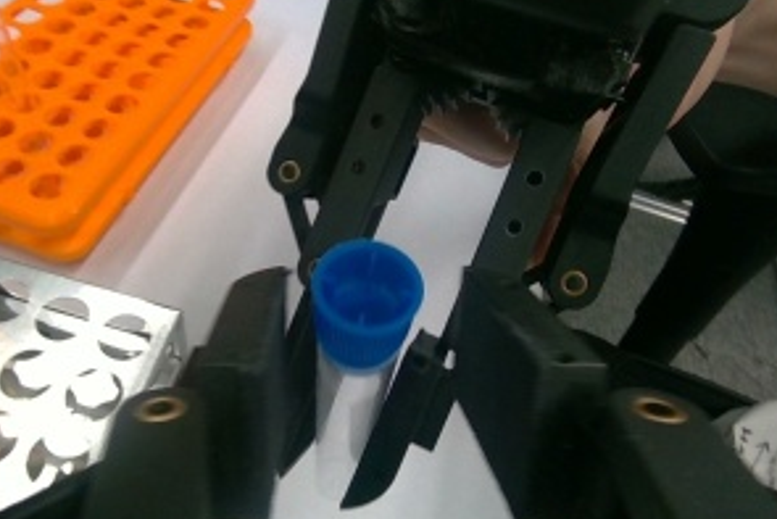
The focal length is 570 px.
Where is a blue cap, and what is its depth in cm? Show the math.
Location: (364, 283)
Endpoints: (367, 241), (367, 367)
Size in the image = 367 − 241 = 126 px
Real size ≈ 2.4 cm
Depth = focal length × real size ÷ size in the image = 570 × 2.4 ÷ 126 = 10.9 cm
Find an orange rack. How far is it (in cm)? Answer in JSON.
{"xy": [130, 27], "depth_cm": 34.9}
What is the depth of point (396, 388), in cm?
12.7
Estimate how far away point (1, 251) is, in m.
0.30
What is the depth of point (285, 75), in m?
0.42
